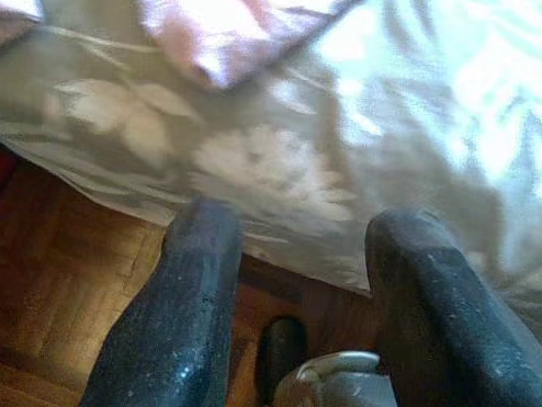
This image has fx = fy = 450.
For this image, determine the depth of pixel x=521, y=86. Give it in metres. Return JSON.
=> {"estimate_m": 0.242}
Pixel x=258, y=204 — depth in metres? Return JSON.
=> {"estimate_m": 0.282}
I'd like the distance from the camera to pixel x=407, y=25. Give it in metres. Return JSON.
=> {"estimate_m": 0.242}
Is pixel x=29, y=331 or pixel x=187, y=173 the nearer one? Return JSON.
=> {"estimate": "pixel x=187, y=173"}
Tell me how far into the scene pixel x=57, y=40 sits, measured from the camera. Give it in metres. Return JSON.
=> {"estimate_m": 0.241}
